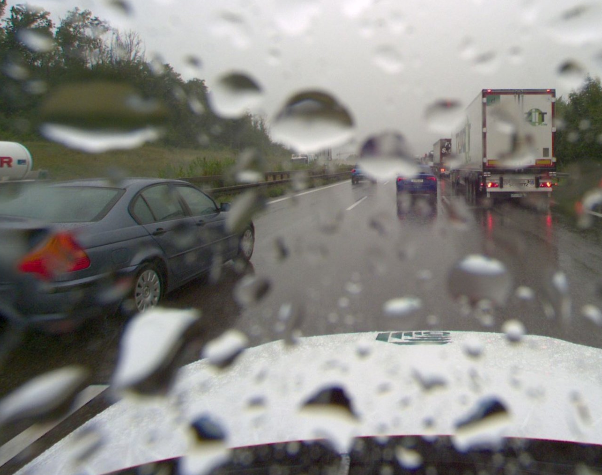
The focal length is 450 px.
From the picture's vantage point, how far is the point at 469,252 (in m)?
15.3

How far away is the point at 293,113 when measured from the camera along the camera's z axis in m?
41.3

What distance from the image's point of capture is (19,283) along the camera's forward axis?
401cm

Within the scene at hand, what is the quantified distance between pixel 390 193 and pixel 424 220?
1.76 meters

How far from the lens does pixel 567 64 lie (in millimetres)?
13144

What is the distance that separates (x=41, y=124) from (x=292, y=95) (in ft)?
153

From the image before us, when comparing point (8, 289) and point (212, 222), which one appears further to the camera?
point (212, 222)

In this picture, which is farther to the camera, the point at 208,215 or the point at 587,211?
the point at 587,211

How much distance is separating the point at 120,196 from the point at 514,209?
3781 cm

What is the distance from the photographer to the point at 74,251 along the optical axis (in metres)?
4.09

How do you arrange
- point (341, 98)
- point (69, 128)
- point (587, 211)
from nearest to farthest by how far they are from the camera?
point (587, 211), point (341, 98), point (69, 128)

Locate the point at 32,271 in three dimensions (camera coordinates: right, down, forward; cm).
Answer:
(-192, 20, 407)

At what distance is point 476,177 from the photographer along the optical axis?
48.8ft

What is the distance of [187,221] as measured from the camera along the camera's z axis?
588 cm

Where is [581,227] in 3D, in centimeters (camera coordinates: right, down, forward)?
(944, -19, 1380)

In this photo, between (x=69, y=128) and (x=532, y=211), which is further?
(x=69, y=128)

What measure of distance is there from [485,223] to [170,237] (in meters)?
12.4

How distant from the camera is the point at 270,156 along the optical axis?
41927mm

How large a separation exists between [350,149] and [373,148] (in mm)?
2141

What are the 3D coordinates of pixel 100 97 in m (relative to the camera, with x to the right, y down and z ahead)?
(-31.49, -23.08, 81.02)

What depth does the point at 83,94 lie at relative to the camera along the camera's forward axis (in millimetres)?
80277

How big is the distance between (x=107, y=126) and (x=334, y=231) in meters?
53.0

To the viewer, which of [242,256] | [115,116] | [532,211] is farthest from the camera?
[115,116]
